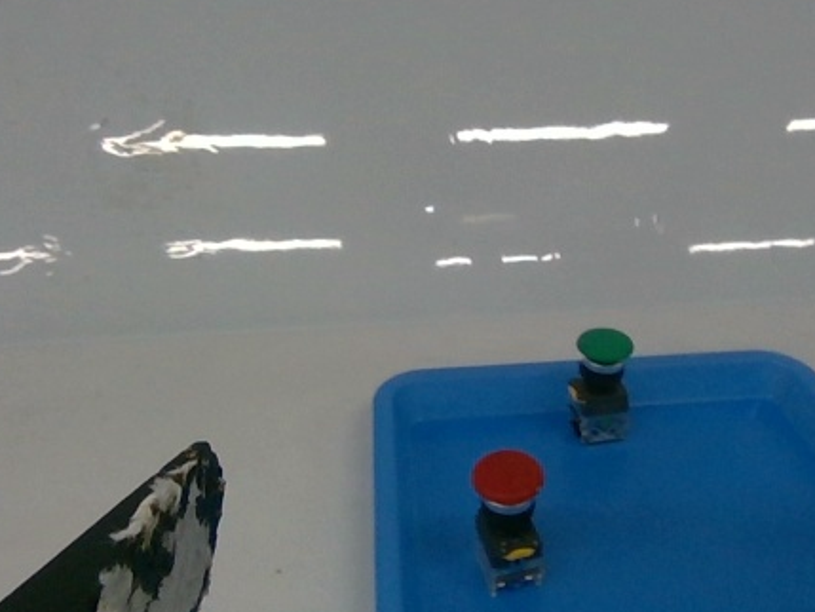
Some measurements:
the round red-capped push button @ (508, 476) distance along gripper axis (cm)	22.2
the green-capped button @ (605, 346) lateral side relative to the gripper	right
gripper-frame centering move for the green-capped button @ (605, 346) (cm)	8.2 right / 22.1 down
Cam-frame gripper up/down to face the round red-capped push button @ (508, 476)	down
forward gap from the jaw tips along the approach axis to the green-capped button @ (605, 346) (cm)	34.9
